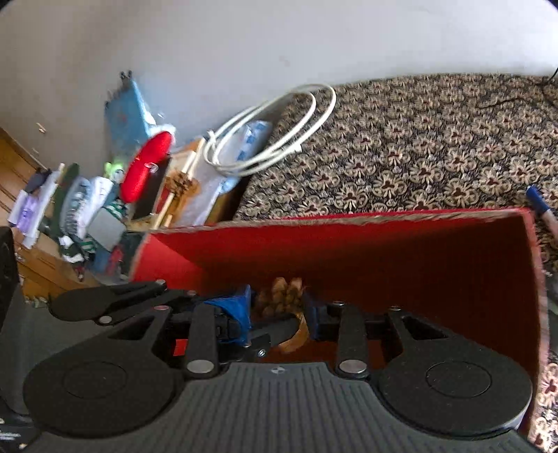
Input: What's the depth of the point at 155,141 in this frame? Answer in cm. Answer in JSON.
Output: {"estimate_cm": 55.9}
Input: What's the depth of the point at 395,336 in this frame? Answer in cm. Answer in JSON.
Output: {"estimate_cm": 6.9}
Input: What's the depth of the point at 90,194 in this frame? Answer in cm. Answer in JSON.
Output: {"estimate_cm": 55.2}
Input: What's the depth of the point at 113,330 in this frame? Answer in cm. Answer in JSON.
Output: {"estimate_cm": 6.5}
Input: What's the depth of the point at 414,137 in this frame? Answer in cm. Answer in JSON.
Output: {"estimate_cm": 30.5}
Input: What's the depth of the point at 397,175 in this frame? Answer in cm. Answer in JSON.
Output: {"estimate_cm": 28.9}
